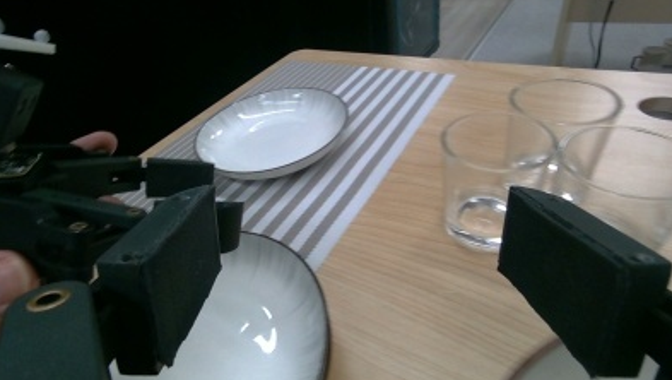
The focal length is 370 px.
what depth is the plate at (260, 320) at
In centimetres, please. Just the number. 25.9
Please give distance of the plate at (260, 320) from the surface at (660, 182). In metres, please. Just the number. 0.277
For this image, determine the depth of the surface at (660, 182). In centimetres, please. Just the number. 24.0
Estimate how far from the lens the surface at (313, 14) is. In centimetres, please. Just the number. 142.5
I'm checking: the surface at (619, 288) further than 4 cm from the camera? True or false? True.
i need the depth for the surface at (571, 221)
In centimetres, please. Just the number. 7.7
